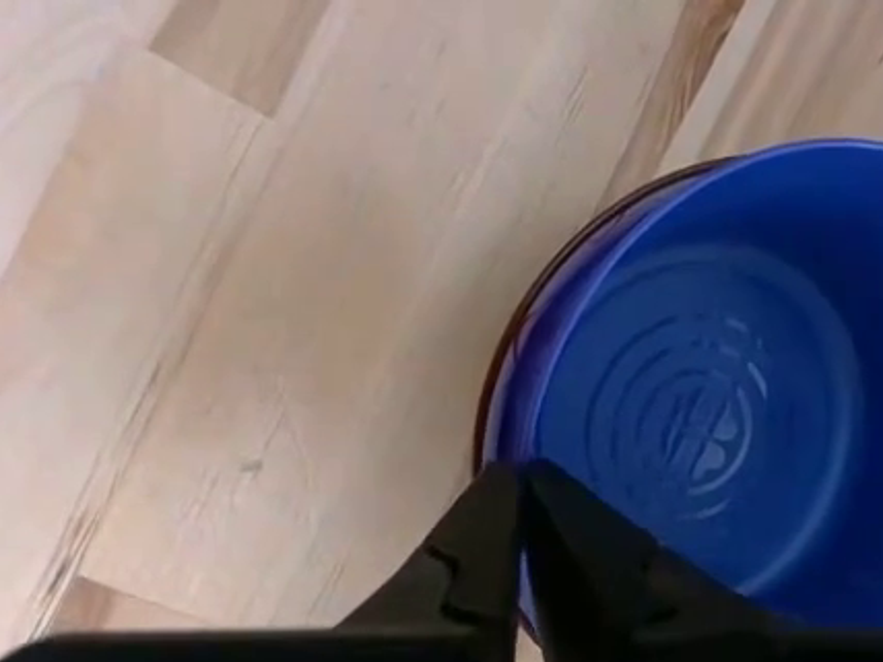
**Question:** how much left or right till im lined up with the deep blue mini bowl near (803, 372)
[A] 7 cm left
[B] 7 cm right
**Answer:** B

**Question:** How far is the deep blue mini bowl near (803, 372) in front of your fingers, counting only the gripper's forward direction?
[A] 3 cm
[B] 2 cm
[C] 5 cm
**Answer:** C

